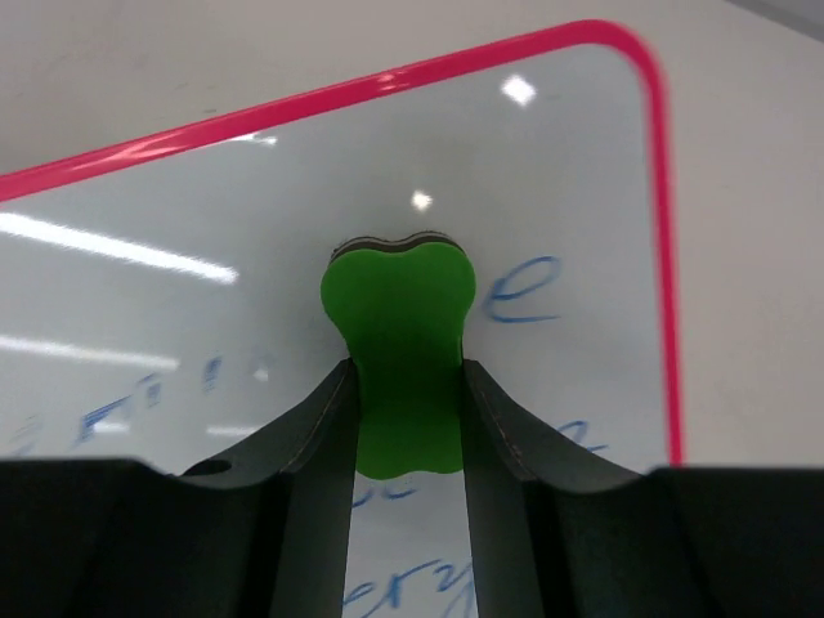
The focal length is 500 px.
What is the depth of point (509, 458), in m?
0.078
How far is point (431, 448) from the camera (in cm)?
15.5
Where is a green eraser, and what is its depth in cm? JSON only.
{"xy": [399, 296], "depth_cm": 13.8}
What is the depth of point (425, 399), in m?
0.149
